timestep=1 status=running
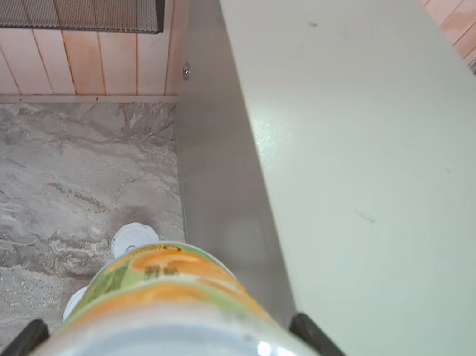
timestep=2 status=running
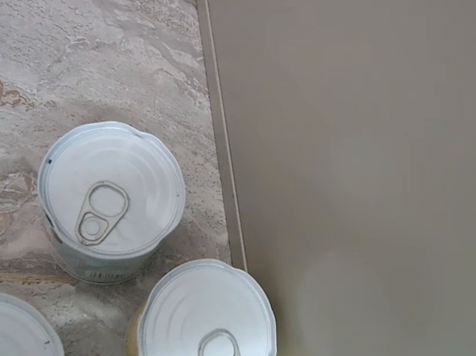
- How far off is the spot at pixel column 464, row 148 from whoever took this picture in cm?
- 12.2 centimeters.
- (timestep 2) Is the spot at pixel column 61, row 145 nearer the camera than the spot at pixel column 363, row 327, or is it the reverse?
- The spot at pixel column 363, row 327.
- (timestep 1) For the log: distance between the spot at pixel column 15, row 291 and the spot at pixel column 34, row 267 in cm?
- 4.1 centimeters.
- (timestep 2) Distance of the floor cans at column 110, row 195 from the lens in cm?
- 21.0 centimeters.
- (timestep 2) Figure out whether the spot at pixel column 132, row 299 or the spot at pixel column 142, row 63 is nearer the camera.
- The spot at pixel column 132, row 299.
